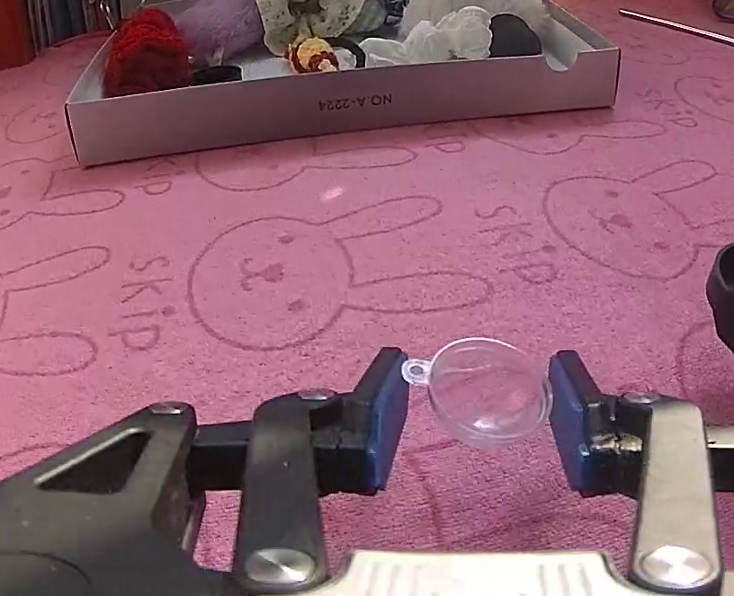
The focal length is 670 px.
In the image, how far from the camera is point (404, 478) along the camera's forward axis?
0.174 meters

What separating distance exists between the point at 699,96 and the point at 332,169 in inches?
9.12

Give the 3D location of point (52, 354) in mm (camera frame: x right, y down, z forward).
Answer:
(-111, 22, 219)

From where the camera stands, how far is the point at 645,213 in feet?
0.866

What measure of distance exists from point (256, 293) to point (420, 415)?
0.266 feet

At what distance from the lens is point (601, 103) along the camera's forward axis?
34.4 cm

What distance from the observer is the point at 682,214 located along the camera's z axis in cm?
26.2

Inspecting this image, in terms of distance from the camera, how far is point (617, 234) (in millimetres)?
253

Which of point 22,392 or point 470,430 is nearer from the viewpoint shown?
point 470,430

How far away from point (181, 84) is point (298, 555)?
0.374 m

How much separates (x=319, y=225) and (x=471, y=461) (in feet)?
0.422

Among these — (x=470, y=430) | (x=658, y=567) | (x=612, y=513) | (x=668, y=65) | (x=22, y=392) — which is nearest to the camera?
(x=658, y=567)

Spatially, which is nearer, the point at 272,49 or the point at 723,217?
the point at 723,217

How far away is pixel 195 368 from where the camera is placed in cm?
21.1

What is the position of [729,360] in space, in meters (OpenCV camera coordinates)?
(0.115, 0.023, 0.194)

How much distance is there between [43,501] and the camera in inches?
2.88

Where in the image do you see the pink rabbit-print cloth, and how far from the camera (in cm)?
(389, 202), 28.1 cm

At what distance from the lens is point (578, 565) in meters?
0.062
